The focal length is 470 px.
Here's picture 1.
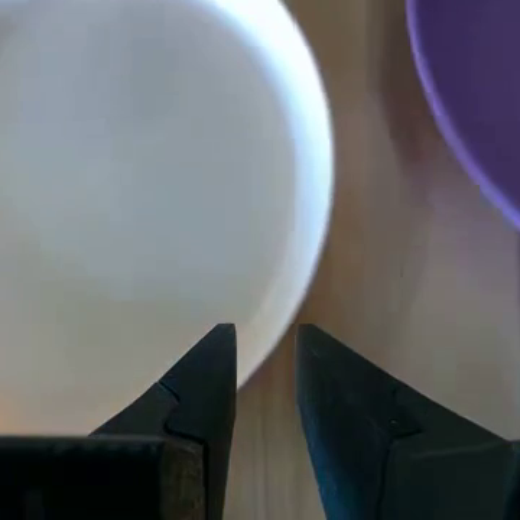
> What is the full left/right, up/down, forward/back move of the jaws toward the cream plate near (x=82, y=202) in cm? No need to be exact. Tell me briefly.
That's 6 cm left, 2 cm up and 8 cm forward.
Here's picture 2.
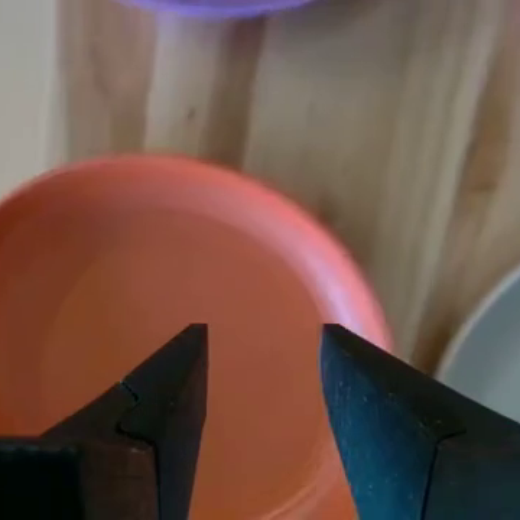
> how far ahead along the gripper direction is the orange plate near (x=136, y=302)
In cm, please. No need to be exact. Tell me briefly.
10 cm forward.
